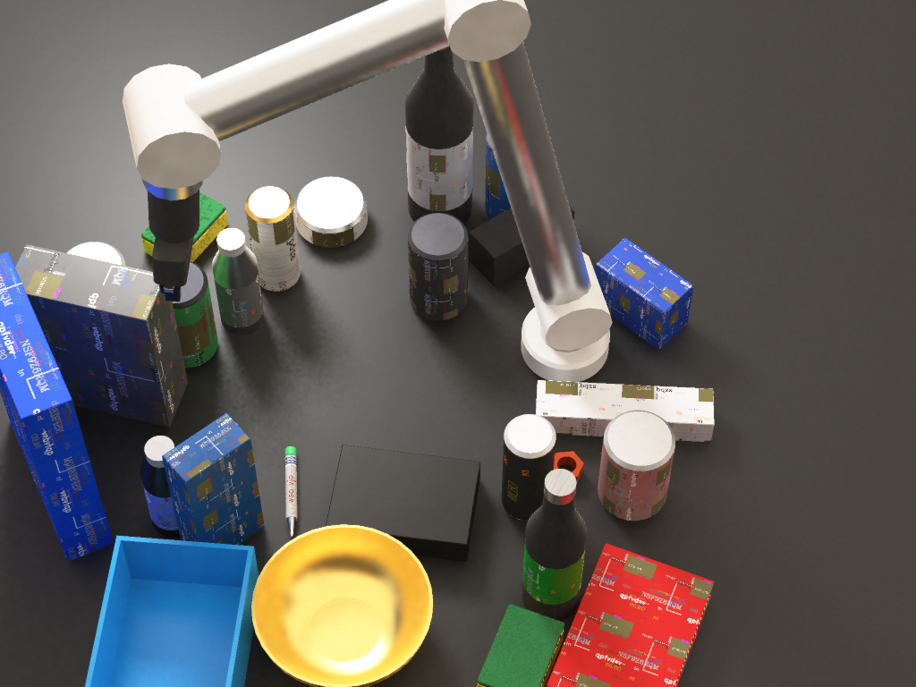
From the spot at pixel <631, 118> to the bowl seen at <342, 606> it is 0.75 m.
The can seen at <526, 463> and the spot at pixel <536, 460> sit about 0.01 m from each other.
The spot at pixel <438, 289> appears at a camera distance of 2.22 m.
